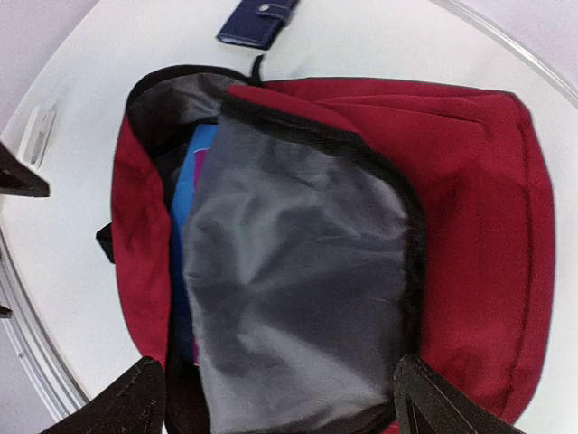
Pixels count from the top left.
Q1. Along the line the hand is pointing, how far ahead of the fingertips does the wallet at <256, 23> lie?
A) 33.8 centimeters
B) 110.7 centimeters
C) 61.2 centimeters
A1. A)

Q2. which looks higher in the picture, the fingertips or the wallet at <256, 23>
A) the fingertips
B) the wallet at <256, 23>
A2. B)

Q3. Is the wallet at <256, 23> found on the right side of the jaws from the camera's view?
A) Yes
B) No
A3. B)

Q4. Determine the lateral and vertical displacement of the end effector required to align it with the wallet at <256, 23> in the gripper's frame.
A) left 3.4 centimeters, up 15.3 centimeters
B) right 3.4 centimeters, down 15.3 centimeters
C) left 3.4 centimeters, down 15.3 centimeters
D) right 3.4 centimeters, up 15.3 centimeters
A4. A)

